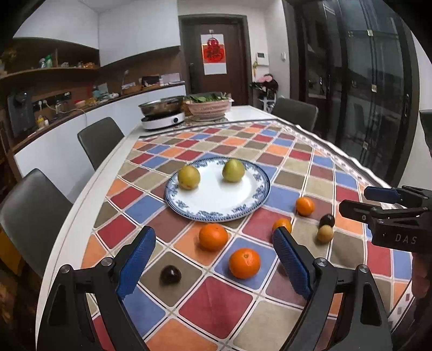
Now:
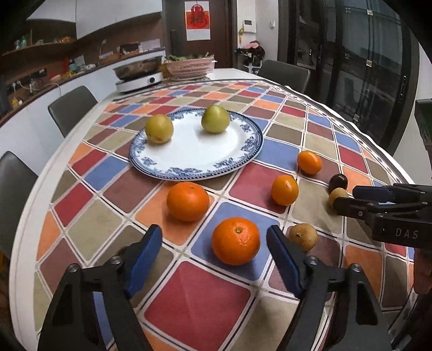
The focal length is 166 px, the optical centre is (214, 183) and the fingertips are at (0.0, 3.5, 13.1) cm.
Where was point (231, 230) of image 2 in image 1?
[241, 256]
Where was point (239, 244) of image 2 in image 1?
[246, 264]
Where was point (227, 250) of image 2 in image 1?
[238, 268]
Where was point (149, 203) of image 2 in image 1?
[184, 236]
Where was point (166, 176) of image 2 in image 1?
[197, 218]
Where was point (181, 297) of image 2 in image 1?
[206, 299]
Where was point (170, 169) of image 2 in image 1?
[199, 212]
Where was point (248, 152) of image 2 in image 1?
[258, 199]
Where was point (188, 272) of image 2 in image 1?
[212, 283]
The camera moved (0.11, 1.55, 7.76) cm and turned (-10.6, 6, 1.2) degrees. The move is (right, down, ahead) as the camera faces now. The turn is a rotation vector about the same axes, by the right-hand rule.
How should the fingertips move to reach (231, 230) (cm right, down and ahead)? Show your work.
Same point in image 1: (241, 256)
Lens distortion: small
With the camera's turn undone = (241, 256) rotated by (10.6, -6, -1.2) degrees = (223, 221)
Disparity in y = 221 - 230 = -9 px, too small to triangulate
Depth by eye ≈ 12.0 cm
Right of the camera = (x - centre x) · depth / focal length = (231 - 214) · 12.0 / 166 = 1.2 cm
Down from the camera = (y - centre y) · depth / focal length = (230 - 183) · 12.0 / 166 = 3.4 cm
Offset = (right, down, depth) - fingertips = (1.2, 3.4, 12.0) - (0.0, 3.5, 13.1) = (1.2, -0.1, -1.1) cm
Would the fingertips close on that exact spot? yes
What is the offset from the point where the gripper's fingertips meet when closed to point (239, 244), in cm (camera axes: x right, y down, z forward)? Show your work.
Same point in image 1: (246, 264)
Lens distortion: too large to triangulate
Depth by eye ≈ 11.5 cm
Right of the camera ≈ 1.8 cm
Down from the camera ≈ 4.5 cm
Offset = (right, down, depth) - fingertips = (1.8, 4.5, 11.5) - (0.0, 3.5, 13.1) = (1.8, 1.0, -1.6) cm
Would the fingertips close on that exact spot? yes
